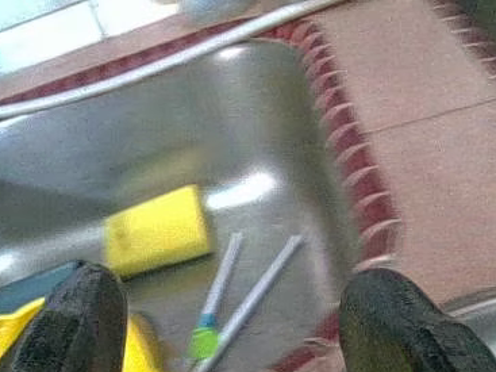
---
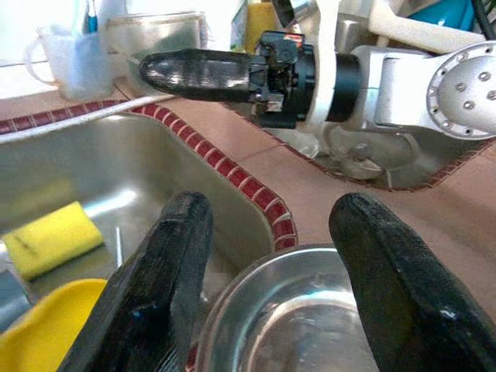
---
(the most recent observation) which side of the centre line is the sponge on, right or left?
left

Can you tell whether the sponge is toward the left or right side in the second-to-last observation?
left

